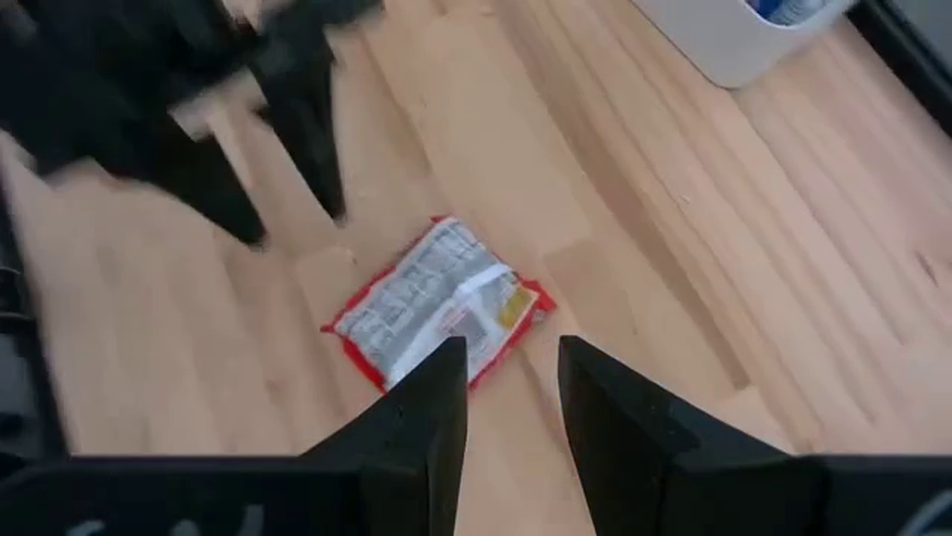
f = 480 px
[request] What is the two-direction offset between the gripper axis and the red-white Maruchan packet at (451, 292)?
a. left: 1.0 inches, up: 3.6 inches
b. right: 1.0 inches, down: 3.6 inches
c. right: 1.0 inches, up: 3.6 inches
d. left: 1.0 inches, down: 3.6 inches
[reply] d. left: 1.0 inches, down: 3.6 inches
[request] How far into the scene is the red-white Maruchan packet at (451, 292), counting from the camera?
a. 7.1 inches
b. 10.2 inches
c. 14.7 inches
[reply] c. 14.7 inches
